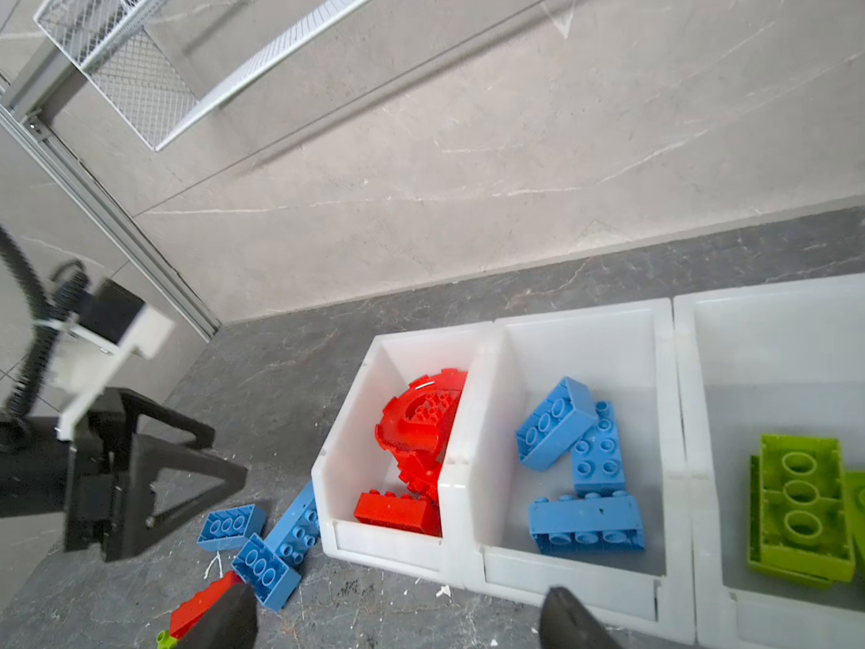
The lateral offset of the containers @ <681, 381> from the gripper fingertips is 6 in to the right.
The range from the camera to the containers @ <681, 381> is 9 in.
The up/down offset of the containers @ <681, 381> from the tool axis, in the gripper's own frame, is 1 in down.
